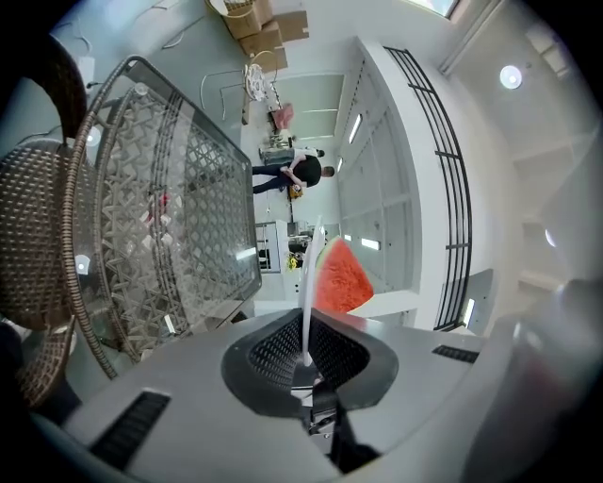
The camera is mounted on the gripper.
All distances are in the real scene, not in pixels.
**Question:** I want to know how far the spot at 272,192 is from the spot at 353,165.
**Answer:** 2.62 metres

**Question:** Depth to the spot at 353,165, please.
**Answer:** 3.98 metres

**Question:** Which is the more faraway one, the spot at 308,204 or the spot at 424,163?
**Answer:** the spot at 308,204

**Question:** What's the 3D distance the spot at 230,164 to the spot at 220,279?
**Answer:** 0.39 metres

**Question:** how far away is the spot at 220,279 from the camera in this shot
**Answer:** 0.36 metres

